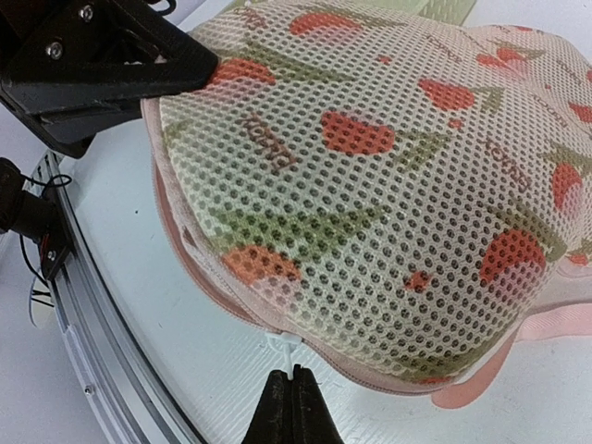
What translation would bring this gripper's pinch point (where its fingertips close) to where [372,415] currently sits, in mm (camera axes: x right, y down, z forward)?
(49, 71, 81)

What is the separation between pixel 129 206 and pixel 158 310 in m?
0.14

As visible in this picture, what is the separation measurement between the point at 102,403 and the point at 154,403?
0.07 metres

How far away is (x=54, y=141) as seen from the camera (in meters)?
0.12

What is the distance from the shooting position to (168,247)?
0.957ft

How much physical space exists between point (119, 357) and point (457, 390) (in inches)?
11.22

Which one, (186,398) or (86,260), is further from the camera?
(86,260)

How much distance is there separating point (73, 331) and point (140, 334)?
106 millimetres

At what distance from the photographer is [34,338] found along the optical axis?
13.21 inches

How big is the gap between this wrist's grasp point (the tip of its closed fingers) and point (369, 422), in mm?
120

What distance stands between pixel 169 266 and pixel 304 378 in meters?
0.23

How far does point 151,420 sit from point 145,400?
1.9 cm

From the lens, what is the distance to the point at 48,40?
0.09 m

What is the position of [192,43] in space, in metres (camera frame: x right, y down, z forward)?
(-0.039, -0.069, 0.105)

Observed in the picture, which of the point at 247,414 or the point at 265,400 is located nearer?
the point at 265,400

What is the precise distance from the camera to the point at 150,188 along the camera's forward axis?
1.113 ft

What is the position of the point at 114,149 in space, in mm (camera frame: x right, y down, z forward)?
(-266, -111, 415)

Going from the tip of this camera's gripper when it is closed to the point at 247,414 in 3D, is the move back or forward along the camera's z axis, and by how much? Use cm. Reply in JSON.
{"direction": "forward", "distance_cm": 11.0}

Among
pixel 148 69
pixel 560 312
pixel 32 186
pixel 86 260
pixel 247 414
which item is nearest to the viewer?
pixel 148 69

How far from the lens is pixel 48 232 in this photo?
375 millimetres

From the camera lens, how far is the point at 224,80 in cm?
10.7

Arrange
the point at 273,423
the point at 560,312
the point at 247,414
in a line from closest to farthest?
the point at 273,423 < the point at 560,312 < the point at 247,414

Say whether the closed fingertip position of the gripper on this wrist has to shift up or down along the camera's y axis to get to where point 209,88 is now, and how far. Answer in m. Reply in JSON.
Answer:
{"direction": "up", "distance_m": 0.100}

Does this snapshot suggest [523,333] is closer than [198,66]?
No

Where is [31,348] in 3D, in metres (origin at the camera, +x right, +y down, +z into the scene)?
(-0.383, 0.181, 0.333)

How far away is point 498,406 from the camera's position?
5.73 inches

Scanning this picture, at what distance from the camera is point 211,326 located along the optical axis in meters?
0.24
